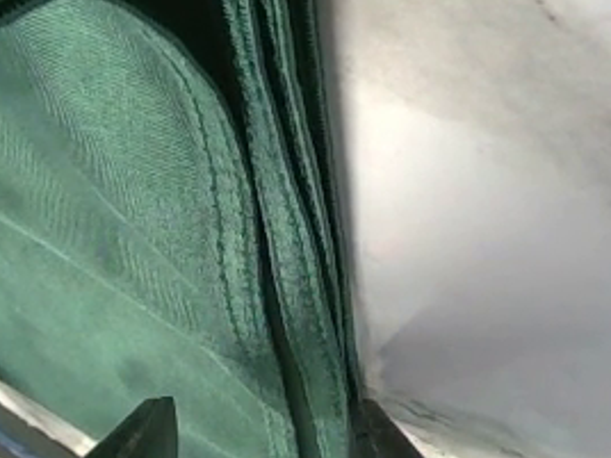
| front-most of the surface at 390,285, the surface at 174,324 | The surface at 390,285. |
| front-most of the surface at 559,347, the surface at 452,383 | The surface at 559,347. |
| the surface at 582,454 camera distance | 12 cm. |
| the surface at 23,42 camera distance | 13 cm. |
